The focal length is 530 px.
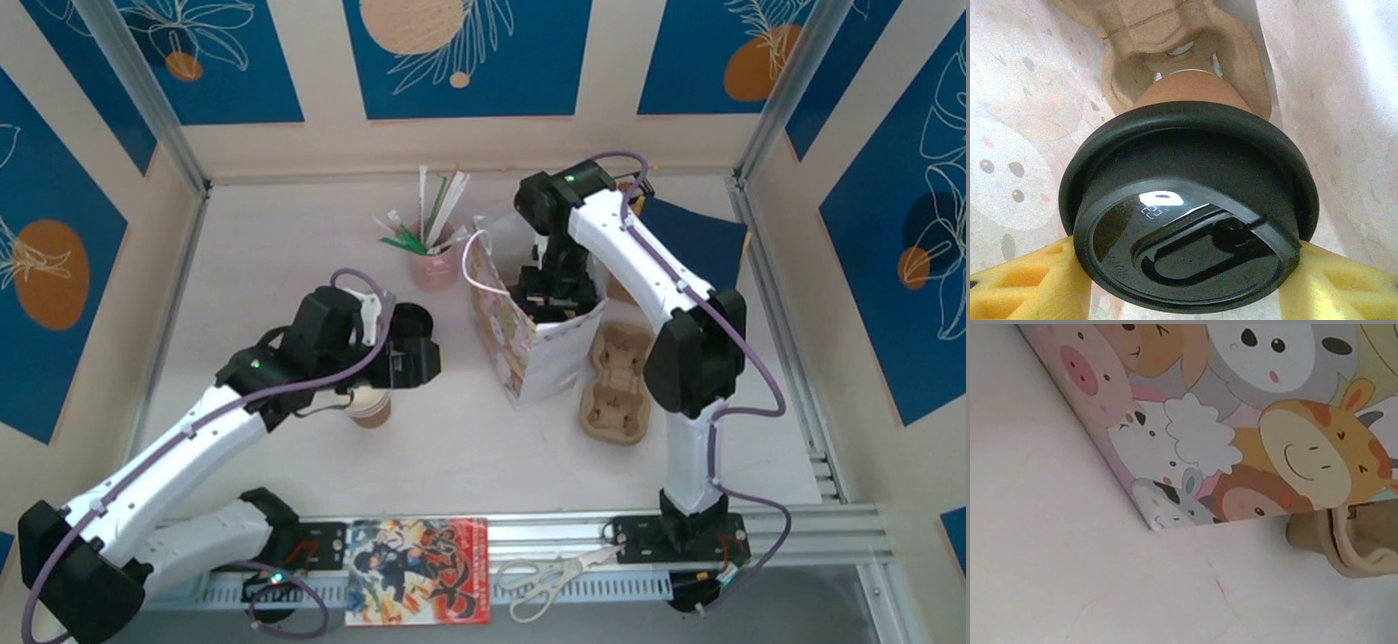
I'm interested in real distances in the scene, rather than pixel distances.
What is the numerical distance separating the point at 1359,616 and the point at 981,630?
316 mm

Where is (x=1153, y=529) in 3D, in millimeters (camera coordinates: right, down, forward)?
(-20, 28, 329)

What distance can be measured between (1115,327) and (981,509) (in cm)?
11.2

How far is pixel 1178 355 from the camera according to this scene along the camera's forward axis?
0.231 m

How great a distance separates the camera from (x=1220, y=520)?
0.918 ft

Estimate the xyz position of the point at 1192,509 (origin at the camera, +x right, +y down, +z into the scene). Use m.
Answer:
(0.003, 0.014, 0.289)

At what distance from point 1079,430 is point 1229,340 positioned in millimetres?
124

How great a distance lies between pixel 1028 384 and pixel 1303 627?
0.867 ft

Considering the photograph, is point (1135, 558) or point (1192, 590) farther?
point (1192, 590)

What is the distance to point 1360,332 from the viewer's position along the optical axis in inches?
7.10

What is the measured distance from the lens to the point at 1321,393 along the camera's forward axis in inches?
7.92

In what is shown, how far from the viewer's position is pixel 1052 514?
0.286m

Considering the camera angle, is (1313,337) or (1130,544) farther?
(1130,544)

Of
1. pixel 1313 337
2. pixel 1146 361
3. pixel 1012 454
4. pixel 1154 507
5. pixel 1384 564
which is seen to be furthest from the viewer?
pixel 1384 564

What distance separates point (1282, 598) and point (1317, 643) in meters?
0.050

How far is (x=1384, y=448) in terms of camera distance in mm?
199

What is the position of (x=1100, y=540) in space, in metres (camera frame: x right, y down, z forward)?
(-0.049, 0.033, 0.304)

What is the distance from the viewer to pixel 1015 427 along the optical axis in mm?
279

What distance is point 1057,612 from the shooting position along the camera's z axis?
27.9cm

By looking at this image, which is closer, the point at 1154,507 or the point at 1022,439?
the point at 1022,439

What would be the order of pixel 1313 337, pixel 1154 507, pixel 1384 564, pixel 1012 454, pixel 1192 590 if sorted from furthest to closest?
pixel 1384 564
pixel 1192 590
pixel 1154 507
pixel 1012 454
pixel 1313 337

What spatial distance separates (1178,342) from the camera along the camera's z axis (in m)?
0.227

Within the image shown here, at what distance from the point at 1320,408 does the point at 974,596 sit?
180 mm
